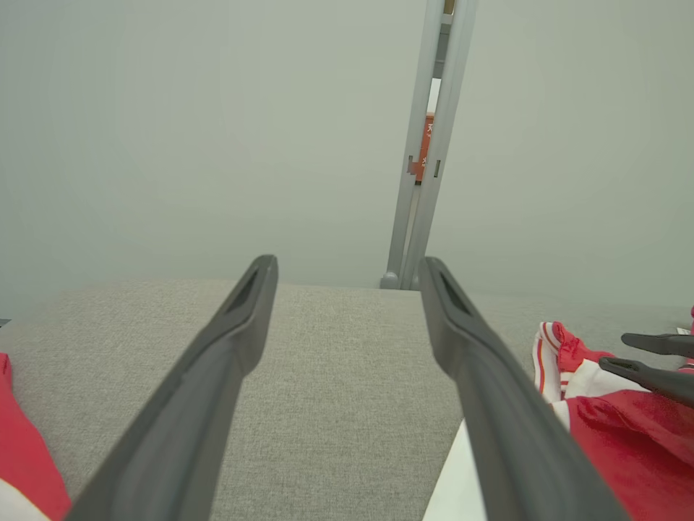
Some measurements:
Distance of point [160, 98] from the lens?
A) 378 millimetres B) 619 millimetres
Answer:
B
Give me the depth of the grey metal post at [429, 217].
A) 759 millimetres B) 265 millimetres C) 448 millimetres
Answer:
A
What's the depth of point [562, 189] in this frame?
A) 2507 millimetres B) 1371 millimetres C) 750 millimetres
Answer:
C
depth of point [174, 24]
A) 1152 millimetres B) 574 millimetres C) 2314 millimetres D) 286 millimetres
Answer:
B
